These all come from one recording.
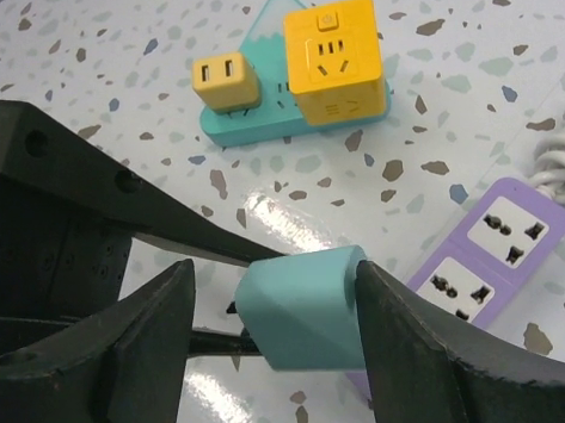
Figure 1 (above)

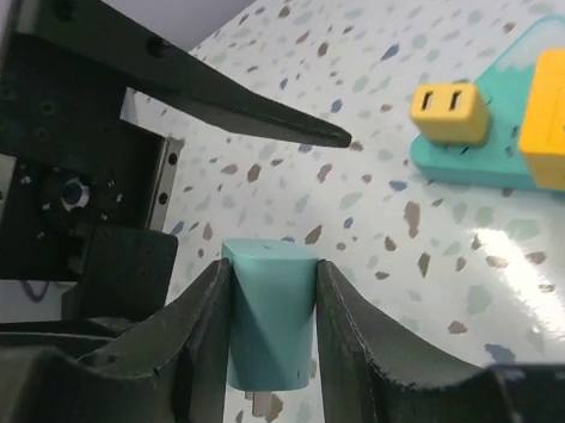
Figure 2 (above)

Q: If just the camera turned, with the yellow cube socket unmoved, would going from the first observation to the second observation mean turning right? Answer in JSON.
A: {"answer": "no"}
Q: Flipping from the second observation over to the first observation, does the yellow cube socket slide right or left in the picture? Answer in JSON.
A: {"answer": "left"}
